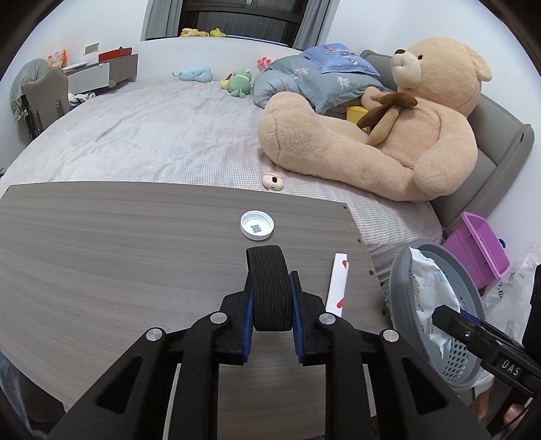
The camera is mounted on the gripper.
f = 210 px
Question: I'm wondering whether the white bottle cap is less wide than 3 centimeters.
[a] Yes
[b] No
Answer: [b]

Question: Kindly provide the distance between the white bottle cap near [256, 223] and the large tan plush teddy bear near [429, 150].
[a] 17.3 centimeters
[b] 89.3 centimeters
[c] 29.9 centimeters
[d] 51.7 centimeters
Answer: [d]

Question: Depth of the large tan plush teddy bear from the viewer?
[a] 41.3 centimeters
[b] 69.0 centimeters
Answer: [a]

